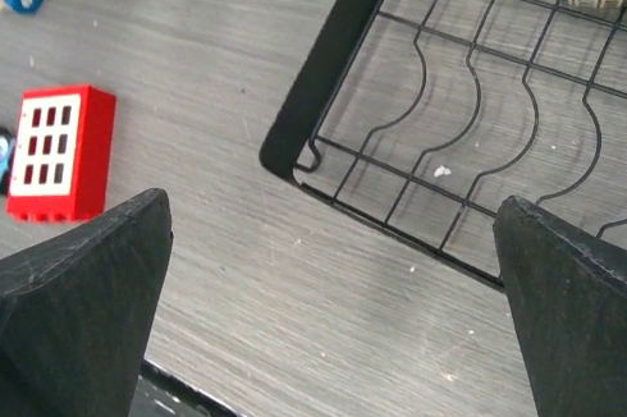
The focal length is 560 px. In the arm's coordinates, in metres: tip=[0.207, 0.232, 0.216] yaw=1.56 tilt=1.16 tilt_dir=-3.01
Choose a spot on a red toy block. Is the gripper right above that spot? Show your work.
Red toy block: pixel (56, 191)
Going straight down, the gripper lands at: (435, 251)
Gap right in the picture ≈ -0.267 m
Gap up in the picture ≈ 0.049 m
Picture right, in the arm's axes = (cos(yaw), sin(yaw)) = (cos(1.56), sin(1.56)) = (0.011, 1.000)
Picture up, in the arm's axes = (-sin(yaw), cos(yaw)) = (-1.000, 0.011)
Move = gap right * picture right + gap up * picture up = -0.267 * (0.011, 1.000) + 0.049 * (-1.000, 0.011) = (-0.052, -0.266) m
New position = tip + move = (0.207, 0.232) + (-0.052, -0.266) = (0.155, -0.034) m
Distance to move = sqrt((-0.052)^2 + (-0.266)^2) = 0.271 m
Lined up (within 0.02 m)? 0.271 >= 0.02, so no
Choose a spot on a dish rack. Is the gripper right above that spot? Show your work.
Dish rack: pixel (479, 95)
Going straight down, the gripper lands at: (435, 251)
Gap right in the picture ≈ 0.030 m
Gap up in the picture ≈ 0.096 m
Picture right, in the arm's axes = (cos(yaw), sin(yaw)) = (cos(1.56), sin(1.56)) = (0.011, 1.000)
Picture up, in the arm's axes = (-sin(yaw), cos(yaw)) = (-1.000, 0.011)
Move = gap right * picture right + gap up * picture up = 0.030 * (0.011, 1.000) + 0.096 * (-1.000, 0.011) = (-0.096, 0.031) m
New position = tip + move = (0.207, 0.232) + (-0.096, 0.031) = (0.111, 0.263) m
Distance to move = sqrt((-0.096)^2 + 0.031^2) = 0.101 m
Lined up (within 0.02 m)? 0.101 >= 0.02, so no
